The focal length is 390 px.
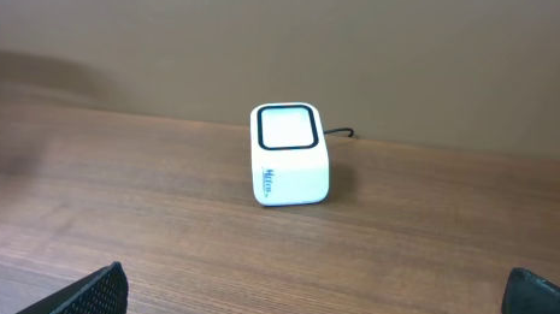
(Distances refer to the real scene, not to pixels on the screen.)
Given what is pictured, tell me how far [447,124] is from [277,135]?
28.1 centimetres

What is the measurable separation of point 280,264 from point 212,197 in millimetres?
147

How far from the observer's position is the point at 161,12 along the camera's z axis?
65.8 centimetres

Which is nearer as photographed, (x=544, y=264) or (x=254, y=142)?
(x=544, y=264)

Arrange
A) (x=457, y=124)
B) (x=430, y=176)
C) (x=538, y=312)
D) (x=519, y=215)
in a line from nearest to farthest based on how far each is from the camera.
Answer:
(x=538, y=312) < (x=519, y=215) < (x=430, y=176) < (x=457, y=124)

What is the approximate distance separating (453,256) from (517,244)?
7.4 centimetres

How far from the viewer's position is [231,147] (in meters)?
0.624

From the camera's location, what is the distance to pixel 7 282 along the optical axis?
0.380 meters

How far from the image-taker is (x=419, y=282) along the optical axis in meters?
0.350

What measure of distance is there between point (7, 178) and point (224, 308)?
40.1 cm

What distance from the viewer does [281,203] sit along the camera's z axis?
46.7cm

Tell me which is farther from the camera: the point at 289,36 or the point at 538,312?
the point at 289,36

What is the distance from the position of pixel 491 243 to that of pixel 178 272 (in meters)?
0.314

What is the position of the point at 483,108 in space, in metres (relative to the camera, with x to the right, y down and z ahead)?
(0.303, -0.071, 0.552)

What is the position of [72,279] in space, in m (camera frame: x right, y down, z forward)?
(-0.188, 0.112, 0.378)

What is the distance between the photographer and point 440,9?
51.2 cm

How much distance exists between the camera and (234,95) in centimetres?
68.3

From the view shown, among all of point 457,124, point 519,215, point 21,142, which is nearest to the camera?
point 519,215

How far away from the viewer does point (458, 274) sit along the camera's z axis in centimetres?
35.4

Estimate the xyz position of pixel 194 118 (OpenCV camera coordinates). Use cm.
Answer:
(-15.5, -7.2, 73.5)

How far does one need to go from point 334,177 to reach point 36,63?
2.125ft

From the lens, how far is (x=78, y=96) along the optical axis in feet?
2.635
